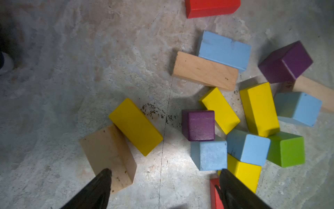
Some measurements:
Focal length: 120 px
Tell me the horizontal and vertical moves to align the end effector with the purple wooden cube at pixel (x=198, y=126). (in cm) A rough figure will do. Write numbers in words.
Right three centimetres, up two centimetres
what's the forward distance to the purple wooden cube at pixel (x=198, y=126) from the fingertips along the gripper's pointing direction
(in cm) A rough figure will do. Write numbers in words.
Four centimetres
